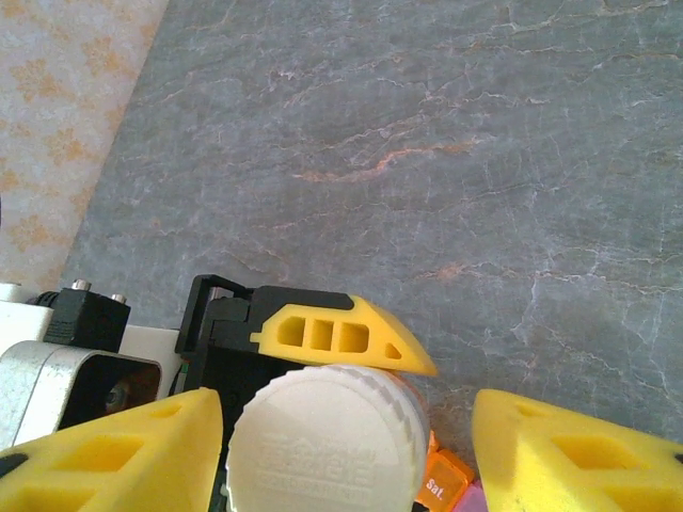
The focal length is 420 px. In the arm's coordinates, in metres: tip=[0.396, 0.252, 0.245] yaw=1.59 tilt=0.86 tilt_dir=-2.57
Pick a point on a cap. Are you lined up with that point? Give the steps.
Cap: pixel (326, 437)
Going straight down, the gripper lands at: (347, 409)
Offset right in the image ≈ -0.001 m
Offset up in the image ≈ -0.005 m
Image right, in the arm's axes = (cos(yaw), sin(yaw)) = (cos(1.59), sin(1.59)) = (-0.019, 1.000)
Image up, in the arm's axes = (-sin(yaw), cos(yaw)) = (-1.000, -0.019)
Move = offset right × image right + offset up × image up = -0.001 × (-0.019, 1.000) + (-0.005) × (-1.000, -0.019) = (0.005, -0.001) m
Target = tip + move = (0.396, 0.252) + (0.005, -0.001) = (0.401, 0.251) m
Length of the move = √(0.005² + (-0.001)²) = 0.005 m
Lined up (within 0.02 m)? 0.005 < 0.02, so yes
